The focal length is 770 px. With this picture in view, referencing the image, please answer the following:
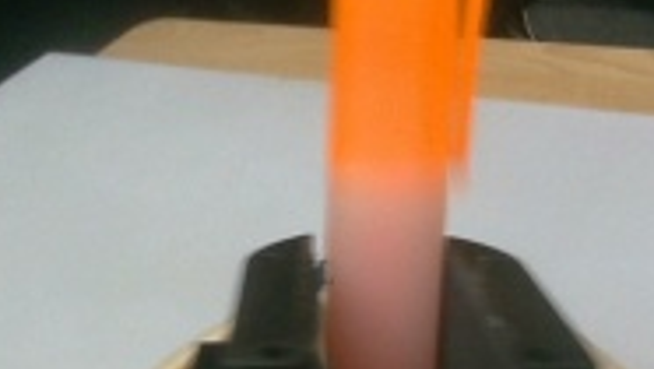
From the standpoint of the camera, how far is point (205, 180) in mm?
365

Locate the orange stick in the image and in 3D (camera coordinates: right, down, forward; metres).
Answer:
(388,279), at (0.007, 0.012, 0.092)

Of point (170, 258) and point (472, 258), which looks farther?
point (170, 258)

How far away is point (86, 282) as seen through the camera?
31.8 cm

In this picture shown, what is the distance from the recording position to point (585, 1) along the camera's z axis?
184.4 centimetres

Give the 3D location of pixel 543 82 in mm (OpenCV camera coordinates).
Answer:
(114, -53, 417)

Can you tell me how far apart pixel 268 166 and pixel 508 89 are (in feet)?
0.46

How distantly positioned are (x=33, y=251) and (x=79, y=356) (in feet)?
0.27

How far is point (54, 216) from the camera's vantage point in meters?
0.36

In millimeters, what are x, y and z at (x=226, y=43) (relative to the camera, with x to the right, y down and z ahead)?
(-69, -95, 533)

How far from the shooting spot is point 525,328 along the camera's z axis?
0.08 m

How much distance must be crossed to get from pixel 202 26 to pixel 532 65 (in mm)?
250

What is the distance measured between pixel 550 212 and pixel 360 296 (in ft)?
0.73

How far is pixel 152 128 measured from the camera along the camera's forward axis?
16.48 inches

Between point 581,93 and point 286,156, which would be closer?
point 286,156

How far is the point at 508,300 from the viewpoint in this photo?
0.09m

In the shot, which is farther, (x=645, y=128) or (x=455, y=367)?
(x=645, y=128)

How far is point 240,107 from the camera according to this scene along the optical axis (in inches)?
16.51
